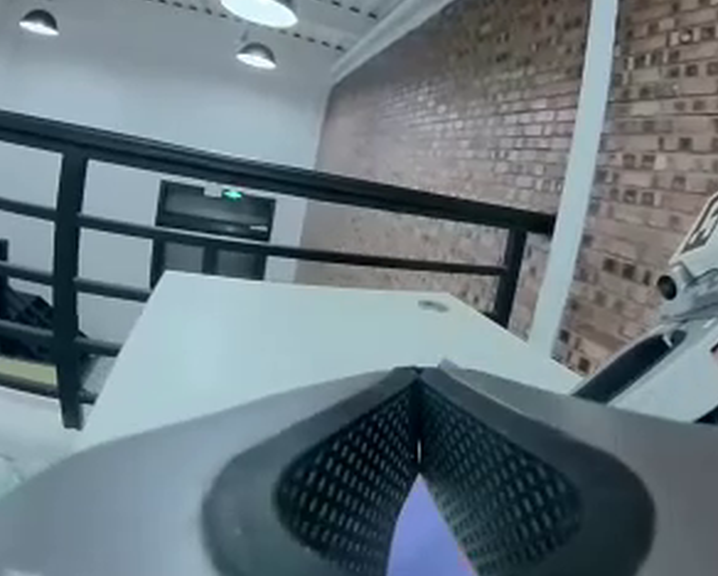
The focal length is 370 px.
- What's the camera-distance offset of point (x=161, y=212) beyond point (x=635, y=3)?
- 487 centimeters
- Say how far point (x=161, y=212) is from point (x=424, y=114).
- 494 centimeters
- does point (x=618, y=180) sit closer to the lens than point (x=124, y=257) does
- yes
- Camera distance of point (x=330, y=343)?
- 55 centimeters
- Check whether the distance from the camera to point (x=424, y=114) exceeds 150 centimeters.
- yes
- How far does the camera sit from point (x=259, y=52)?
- 380 centimeters
